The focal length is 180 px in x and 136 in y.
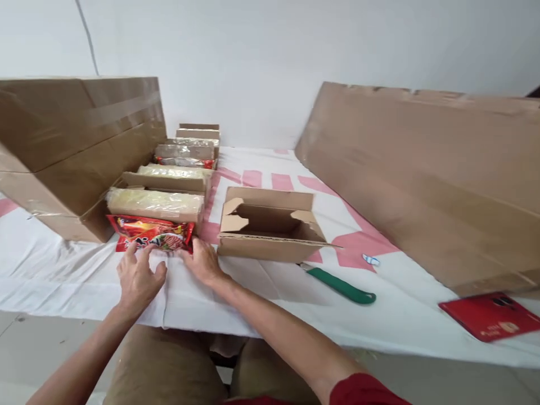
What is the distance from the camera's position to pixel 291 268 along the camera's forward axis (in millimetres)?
465

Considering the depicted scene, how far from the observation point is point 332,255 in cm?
53.3

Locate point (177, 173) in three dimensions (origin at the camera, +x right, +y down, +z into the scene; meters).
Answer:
(-0.263, -0.113, 0.469)

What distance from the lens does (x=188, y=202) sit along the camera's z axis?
0.363m

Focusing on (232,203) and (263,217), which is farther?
(263,217)

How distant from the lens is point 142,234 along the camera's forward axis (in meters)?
0.347

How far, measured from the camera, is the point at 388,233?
0.636 m

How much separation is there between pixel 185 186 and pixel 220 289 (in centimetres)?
30.5

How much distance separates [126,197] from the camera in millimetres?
333

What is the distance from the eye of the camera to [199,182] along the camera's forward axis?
41.1cm

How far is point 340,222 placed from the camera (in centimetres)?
65.5

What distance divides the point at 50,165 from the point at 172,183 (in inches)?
8.90

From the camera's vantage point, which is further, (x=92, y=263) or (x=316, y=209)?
(x=316, y=209)

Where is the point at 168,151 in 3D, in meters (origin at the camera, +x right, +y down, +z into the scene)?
(-0.351, -0.243, 0.563)

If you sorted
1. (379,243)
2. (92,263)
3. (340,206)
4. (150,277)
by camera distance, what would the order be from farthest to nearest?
(340,206)
(379,243)
(92,263)
(150,277)

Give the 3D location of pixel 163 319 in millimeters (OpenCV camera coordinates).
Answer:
(-194, 294, 289)

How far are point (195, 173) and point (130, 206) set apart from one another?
21.9 cm

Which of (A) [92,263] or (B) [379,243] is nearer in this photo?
(A) [92,263]

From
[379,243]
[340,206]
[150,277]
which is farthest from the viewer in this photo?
[340,206]

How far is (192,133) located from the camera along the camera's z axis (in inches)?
29.80

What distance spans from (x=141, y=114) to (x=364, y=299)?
84.6 centimetres

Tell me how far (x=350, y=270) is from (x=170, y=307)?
1.406ft

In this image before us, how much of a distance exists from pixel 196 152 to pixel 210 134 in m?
0.273
